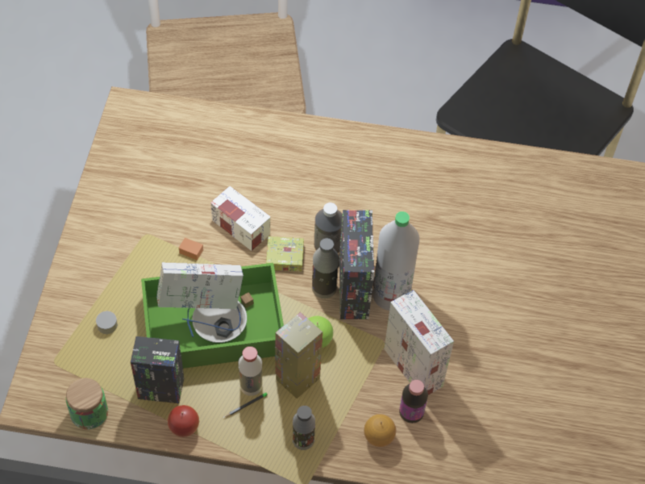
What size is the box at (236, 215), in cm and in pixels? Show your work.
Actual size ≈ 14.8 cm
Endpoints: (215, 199), (265, 237)
Size in the image = √((265 - 215)² + (237 - 199)²) = 63 px
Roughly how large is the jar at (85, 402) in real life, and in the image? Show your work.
Actual size ≈ 11.3 cm
Endpoints: (79, 378), (93, 428)
Size in the image = √((93 - 79)² + (428 - 378)²) = 52 px
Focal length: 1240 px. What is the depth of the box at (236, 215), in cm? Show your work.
Distance = focal length · actual size / size in the image = 1240 · 14.8 / 63 = 291.3 cm
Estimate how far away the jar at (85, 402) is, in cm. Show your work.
Distance = focal length · actual size / size in the image = 1240 · 11.3 / 52 = 269.5 cm
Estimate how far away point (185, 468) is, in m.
3.390
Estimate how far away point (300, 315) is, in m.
2.588
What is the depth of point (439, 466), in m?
2.633
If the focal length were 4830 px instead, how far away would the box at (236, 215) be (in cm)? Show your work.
Distance = focal length · actual size / size in the image = 4830 · 14.8 / 63 = 1134.7 cm
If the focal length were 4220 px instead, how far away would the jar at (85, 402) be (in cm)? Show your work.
Distance = focal length · actual size / size in the image = 4220 · 11.3 / 52 = 917.0 cm
